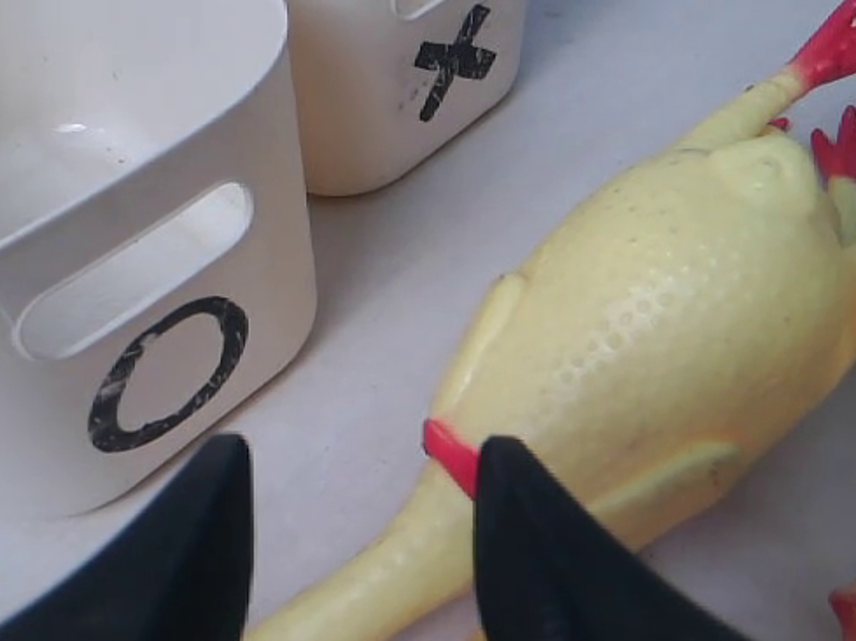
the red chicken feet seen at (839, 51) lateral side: right
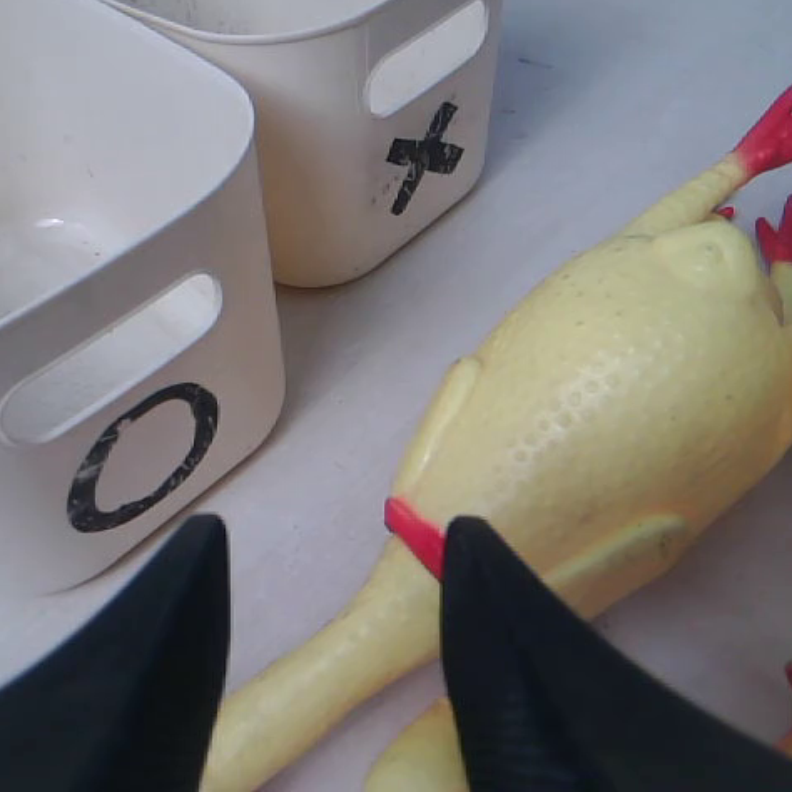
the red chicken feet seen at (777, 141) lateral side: right
